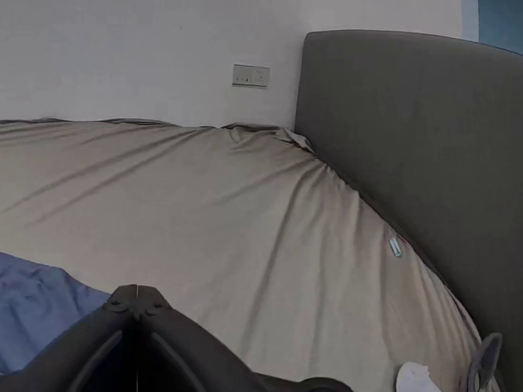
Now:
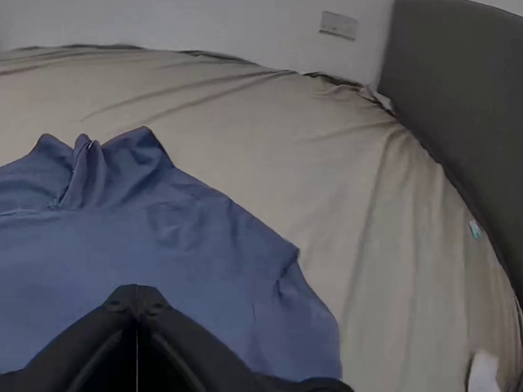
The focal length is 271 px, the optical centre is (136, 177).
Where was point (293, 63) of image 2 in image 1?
[209, 119]
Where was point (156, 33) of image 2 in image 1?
[80, 104]
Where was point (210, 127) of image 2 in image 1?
[123, 205]
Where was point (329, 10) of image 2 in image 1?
[240, 63]
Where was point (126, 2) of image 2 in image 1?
[50, 77]
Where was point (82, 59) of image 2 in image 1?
[12, 137]
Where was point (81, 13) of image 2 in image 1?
[10, 89]
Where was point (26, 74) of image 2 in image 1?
out of view
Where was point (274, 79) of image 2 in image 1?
[191, 139]
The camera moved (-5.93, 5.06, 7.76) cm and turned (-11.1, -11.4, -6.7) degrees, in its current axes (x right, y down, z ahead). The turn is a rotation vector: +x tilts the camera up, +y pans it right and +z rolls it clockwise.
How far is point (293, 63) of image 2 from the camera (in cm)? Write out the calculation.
In image 1: (209, 119)
Lens distortion: too large to triangulate
Depth: about 99.9 cm
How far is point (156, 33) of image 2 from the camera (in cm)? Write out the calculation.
In image 1: (80, 104)
Lens distortion: too large to triangulate
Depth: about 112.6 cm
